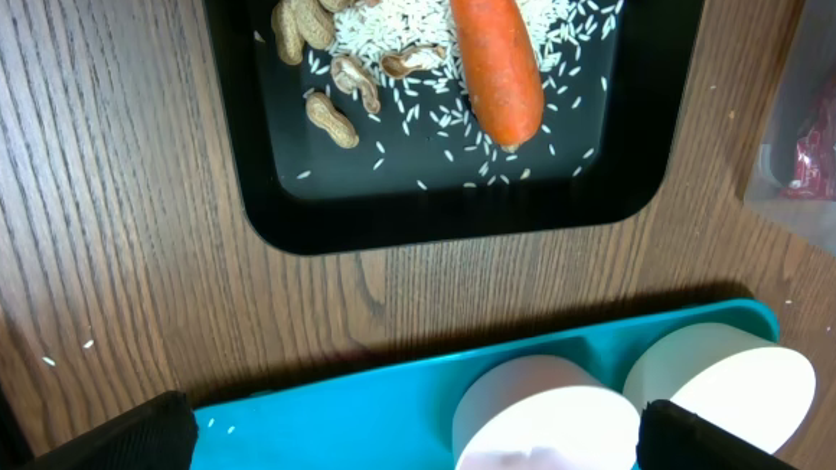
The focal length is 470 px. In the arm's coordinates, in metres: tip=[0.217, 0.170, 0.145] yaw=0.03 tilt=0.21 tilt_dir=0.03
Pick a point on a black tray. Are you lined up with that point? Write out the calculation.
Black tray: at (356, 208)
Spot straight below the gripper: (351, 187)
Gap right in the image ≈ 0.002 m
Gap up in the image ≈ -0.009 m
Image right, in the arm's axes = (cos(yaw), sin(yaw)) = (cos(0.03), sin(0.03)) = (1.000, 0.030)
Image up, in the arm's axes = (-sin(yaw), cos(yaw)) = (-0.030, 1.000)
Move = gap right × image right + gap up × image up = 0.002 × (1.000, 0.030) + (-0.009) × (-0.030, 1.000) = (0.002, -0.009) m
New position = tip + move = (0.217, 0.170) + (0.002, -0.009) = (0.219, 0.161) m
Length of the move = √(0.002² + (-0.009)²) = 0.009 m
Lined up (within 0.02 m)? 0.009 < 0.02, so yes
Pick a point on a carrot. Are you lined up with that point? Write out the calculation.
Carrot: at (497, 55)
Spot straight below the gripper: (351, 187)
Gap right in the image ≈ 0.059 m
Gap up in the image ≈ 0.061 m
Image right, in the arm's axes = (cos(yaw), sin(yaw)) = (cos(0.03), sin(0.03)) = (1.000, 0.030)
Image up, in the arm's axes = (-sin(yaw), cos(yaw)) = (-0.030, 1.000)
Move = gap right × image right + gap up × image up = 0.059 × (1.000, 0.030) + 0.061 × (-0.030, 1.000) = (0.057, 0.063) m
New position = tip + move = (0.217, 0.170) + (0.057, 0.063) = (0.274, 0.233) m
Length of the move = √(0.057² + 0.063²) = 0.085 m
Lined up (within 0.02 m)? 0.085 ≥ 0.02, so no
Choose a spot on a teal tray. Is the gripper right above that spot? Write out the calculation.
Teal tray: at (338, 443)
Spot straight below the gripper: (351, 187)
Gap right in the image ≈ -0.018 m
Gap up in the image ≈ -0.172 m
Image right, in the arm's axes = (cos(yaw), sin(yaw)) = (cos(0.03), sin(0.03)) = (1.000, 0.030)
Image up, in the arm's axes = (-sin(yaw), cos(yaw)) = (-0.030, 1.000)
Move = gap right × image right + gap up × image up = -0.018 × (1.000, 0.030) + (-0.172) × (-0.030, 1.000) = (-0.013, -0.173) m
New position = tip + move = (0.217, 0.170) + (-0.013, -0.173) = (0.204, -0.003) m
Length of the move = √((-0.013)² + (-0.173)²) = 0.173 m
Lined up (within 0.02 m)? 0.173 ≥ 0.02, so no
